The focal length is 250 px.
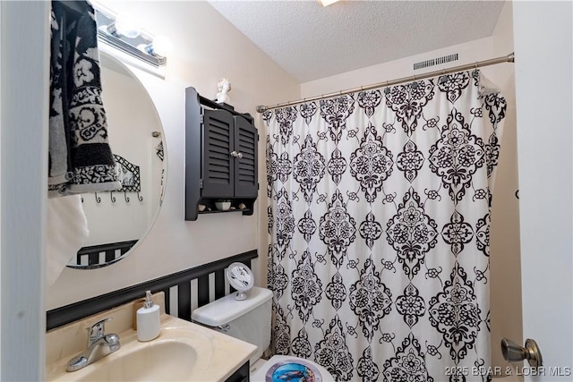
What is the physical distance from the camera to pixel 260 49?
5.87 feet

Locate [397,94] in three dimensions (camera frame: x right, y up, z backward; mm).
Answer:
(609, 533, -1356)

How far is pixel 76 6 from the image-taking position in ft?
1.70

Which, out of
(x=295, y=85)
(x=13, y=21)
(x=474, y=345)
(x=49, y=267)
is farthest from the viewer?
(x=295, y=85)

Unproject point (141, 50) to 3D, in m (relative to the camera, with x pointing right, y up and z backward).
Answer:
(-0.60, 0.59, -1.03)

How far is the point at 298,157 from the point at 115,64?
3.40 feet

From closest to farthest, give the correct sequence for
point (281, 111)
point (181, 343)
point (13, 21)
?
1. point (13, 21)
2. point (181, 343)
3. point (281, 111)

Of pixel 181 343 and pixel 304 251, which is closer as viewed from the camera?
pixel 181 343

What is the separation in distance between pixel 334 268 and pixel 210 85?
1.29m

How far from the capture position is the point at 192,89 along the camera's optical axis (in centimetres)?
120

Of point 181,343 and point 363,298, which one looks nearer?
point 181,343

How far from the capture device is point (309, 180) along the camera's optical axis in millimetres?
1576

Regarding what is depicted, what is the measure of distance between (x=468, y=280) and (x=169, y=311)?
1.44m

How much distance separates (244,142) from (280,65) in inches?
36.8

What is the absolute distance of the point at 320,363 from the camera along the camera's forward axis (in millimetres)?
1518

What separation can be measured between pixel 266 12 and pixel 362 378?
2187 millimetres

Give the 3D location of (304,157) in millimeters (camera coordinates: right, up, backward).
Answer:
(119, 221, -1602)

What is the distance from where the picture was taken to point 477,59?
5.60ft

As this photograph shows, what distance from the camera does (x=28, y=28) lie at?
232mm

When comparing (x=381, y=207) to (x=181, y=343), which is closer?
(x=181, y=343)

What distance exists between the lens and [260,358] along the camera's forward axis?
1.51 m

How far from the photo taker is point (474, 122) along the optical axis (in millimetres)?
1200

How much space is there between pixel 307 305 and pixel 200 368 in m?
0.91
